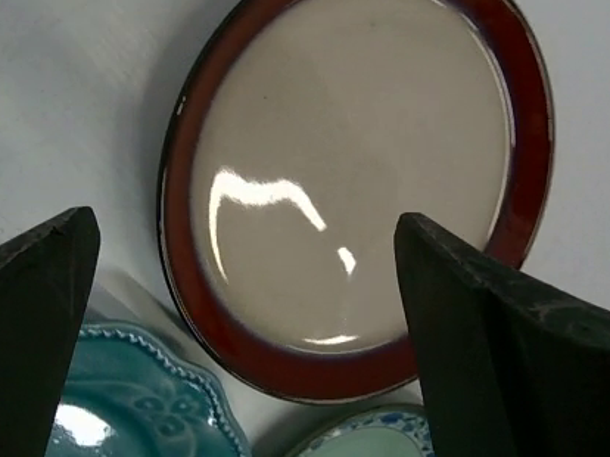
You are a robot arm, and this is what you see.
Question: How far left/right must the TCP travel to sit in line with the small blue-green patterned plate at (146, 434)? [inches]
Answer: Left 1.7in

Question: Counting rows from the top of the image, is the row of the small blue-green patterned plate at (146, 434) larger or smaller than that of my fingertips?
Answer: Larger

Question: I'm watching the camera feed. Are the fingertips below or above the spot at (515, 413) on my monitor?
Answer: Above

